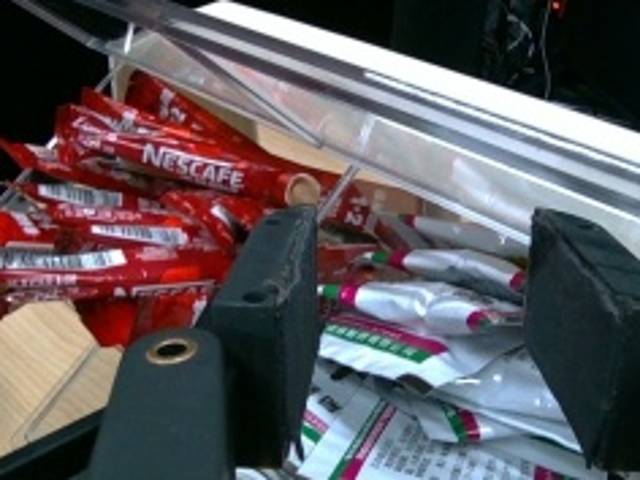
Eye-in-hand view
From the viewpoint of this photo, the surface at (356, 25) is 63.8 inches away.
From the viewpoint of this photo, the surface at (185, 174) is 9.3 inches away.
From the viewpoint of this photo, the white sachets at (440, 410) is 6.7 inches away.
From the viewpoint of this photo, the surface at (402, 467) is 6.1 inches away.
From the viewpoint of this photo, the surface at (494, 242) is 7.4 inches away.
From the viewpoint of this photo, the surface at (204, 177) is 9.3 inches away.
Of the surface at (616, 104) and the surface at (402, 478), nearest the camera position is the surface at (402, 478).
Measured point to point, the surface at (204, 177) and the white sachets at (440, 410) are 5.0 inches apart.
